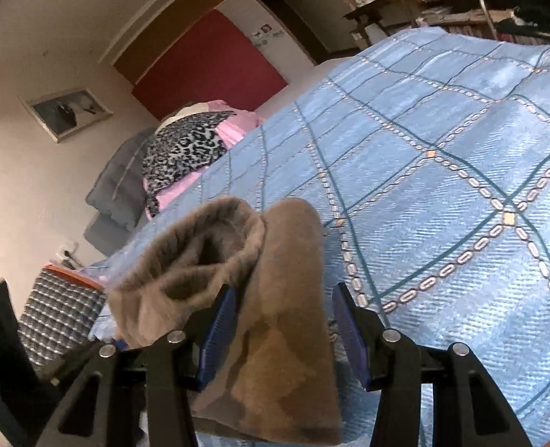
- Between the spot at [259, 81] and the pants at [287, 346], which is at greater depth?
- The spot at [259, 81].
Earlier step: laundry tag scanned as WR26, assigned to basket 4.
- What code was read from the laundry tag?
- WR26
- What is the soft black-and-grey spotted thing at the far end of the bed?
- It looks like a pillow or folded fabric with an animal-print pattern.
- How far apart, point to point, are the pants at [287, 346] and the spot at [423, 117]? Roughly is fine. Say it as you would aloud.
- Thirteen inches.
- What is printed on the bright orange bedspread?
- The bedspread is blue, not orange.
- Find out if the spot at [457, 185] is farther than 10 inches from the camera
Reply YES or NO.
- NO.
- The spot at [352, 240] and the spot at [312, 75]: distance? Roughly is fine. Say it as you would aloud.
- Ninety-five inches.
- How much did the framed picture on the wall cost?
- The photo can't show what the framed picture cost.
